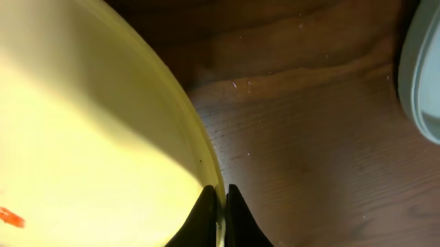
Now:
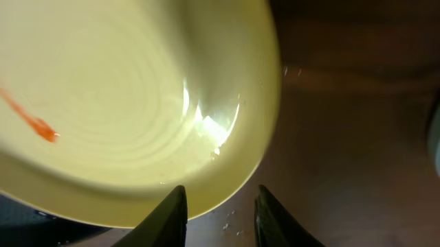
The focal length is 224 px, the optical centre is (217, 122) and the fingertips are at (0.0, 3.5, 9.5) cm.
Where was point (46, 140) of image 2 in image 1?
[16, 227]
